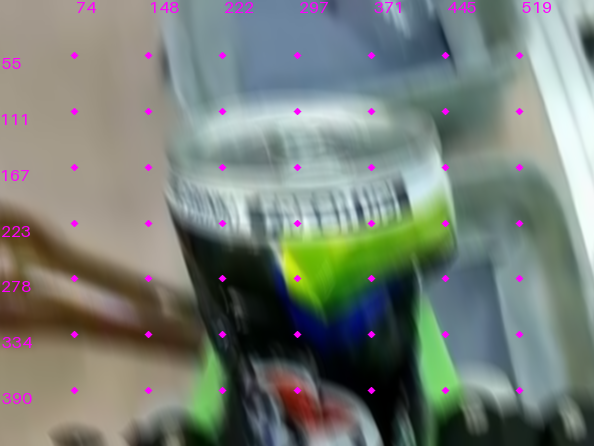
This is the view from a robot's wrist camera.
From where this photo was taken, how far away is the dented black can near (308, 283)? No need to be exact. Approx. 11 cm
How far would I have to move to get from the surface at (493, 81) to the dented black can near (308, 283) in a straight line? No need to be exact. Approx. 29 cm
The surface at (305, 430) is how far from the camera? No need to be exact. Approx. 12 cm
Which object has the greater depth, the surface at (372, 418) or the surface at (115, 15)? The surface at (115, 15)
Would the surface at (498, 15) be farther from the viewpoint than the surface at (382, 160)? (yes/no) Yes
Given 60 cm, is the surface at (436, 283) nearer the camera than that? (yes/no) Yes
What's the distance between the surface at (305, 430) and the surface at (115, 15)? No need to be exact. Approx. 45 cm
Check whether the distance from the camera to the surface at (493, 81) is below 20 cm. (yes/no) No
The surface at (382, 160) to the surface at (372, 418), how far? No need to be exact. Approx. 5 cm
